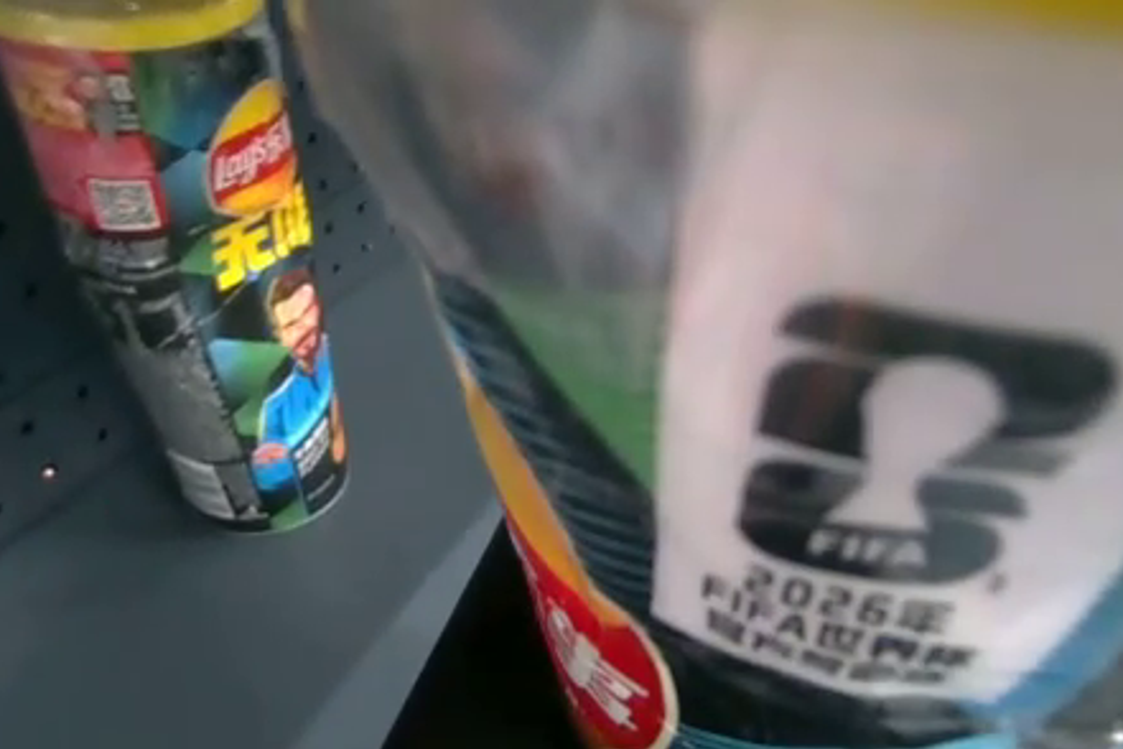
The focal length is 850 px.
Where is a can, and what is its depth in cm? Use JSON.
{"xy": [146, 85], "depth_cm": 22.4}
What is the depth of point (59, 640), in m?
0.31
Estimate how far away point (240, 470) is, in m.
0.32
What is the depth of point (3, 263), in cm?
29.2
